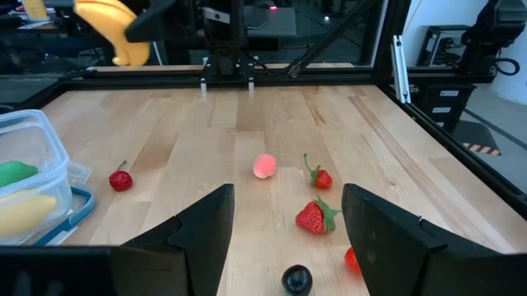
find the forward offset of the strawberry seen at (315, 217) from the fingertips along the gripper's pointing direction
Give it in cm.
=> 13.2 cm
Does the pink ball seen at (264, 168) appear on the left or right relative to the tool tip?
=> left
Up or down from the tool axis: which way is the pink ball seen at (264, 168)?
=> down
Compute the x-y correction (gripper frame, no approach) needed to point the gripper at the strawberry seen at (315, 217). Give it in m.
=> 0.039 m right, then 0.099 m down
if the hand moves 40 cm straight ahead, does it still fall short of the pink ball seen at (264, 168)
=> no
